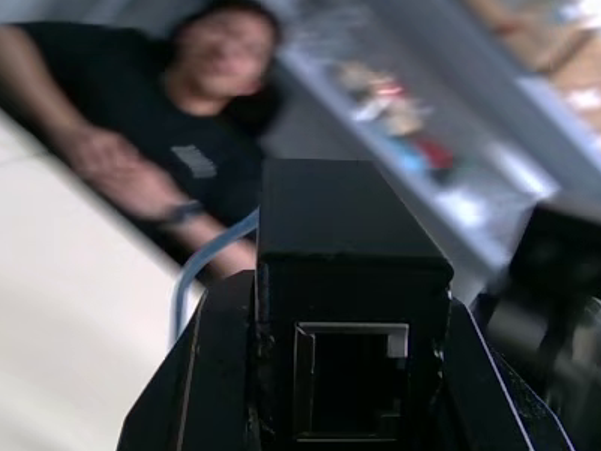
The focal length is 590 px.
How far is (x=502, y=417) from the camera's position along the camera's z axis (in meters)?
0.064

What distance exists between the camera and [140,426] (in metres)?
0.062

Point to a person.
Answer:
(174, 105)

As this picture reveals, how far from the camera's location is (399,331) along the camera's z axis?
0.068 metres

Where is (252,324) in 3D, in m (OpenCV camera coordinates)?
(-0.006, 0.013, 0.079)

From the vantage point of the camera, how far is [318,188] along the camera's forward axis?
92 millimetres

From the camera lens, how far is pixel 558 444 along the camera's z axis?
64 millimetres

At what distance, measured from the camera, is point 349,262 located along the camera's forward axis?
6.7 cm

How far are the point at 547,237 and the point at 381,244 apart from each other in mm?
190

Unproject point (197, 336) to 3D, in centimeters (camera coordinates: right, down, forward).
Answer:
(-1.3, 1.4, 7.5)

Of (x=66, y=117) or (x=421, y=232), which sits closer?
(x=421, y=232)

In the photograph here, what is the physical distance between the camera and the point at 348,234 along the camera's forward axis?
2.93 inches

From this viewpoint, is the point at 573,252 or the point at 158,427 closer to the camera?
the point at 158,427

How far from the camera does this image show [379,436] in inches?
2.72

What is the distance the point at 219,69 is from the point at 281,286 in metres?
0.993

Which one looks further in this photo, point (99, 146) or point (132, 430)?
point (99, 146)

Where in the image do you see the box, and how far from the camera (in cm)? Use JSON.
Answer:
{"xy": [351, 270], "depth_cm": 6.7}

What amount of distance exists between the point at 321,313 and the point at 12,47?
3.233 feet
